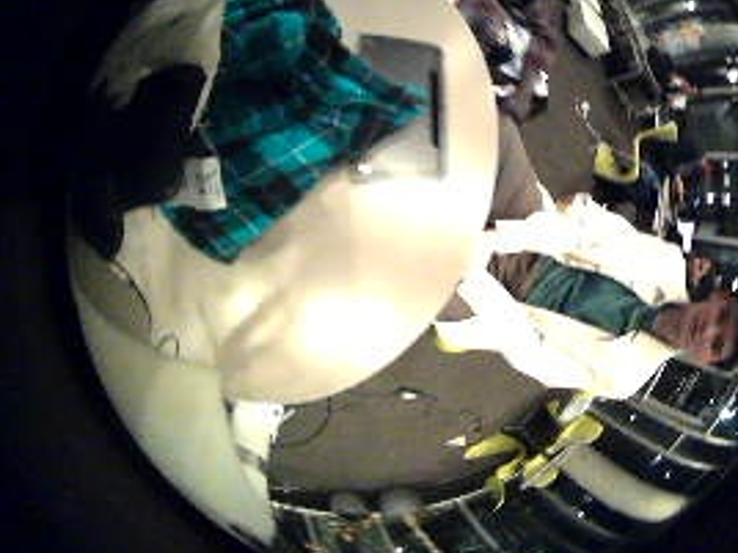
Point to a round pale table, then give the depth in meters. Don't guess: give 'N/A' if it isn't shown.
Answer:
(x=323, y=287), 0.295 metres
